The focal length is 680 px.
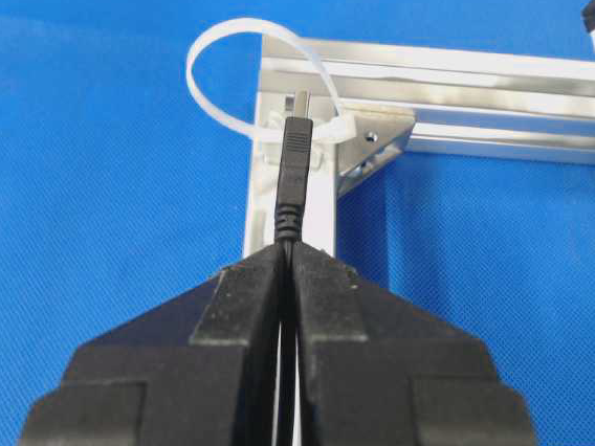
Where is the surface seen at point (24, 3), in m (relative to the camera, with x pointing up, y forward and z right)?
(0.094, 0.290, -0.116)

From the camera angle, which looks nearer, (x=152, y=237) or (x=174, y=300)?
(x=174, y=300)

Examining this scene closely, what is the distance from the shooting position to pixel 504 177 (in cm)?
26.7

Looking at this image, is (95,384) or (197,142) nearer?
(95,384)

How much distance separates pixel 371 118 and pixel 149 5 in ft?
0.390

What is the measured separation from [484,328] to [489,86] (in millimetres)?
88

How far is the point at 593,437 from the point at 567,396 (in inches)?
0.57

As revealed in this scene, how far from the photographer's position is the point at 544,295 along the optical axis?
0.244 metres

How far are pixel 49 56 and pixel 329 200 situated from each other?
138mm

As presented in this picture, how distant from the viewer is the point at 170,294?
23.1 centimetres

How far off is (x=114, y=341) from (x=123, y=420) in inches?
0.68

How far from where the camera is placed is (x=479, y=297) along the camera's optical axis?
0.792 ft

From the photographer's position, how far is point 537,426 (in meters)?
0.221

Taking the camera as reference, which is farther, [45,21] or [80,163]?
[45,21]

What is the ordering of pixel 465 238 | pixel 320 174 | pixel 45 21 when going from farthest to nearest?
pixel 45 21 → pixel 465 238 → pixel 320 174

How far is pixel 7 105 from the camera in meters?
0.264

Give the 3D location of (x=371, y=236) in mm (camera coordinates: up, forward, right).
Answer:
(-5, 249, 27)

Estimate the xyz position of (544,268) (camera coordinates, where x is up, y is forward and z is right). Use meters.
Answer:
(-0.017, 0.250, 0.090)

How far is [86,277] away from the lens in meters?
0.232

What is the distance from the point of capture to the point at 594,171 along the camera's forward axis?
0.894ft

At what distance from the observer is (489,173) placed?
268mm

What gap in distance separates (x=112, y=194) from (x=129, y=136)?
0.026 metres

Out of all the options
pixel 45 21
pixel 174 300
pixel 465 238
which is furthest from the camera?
pixel 45 21
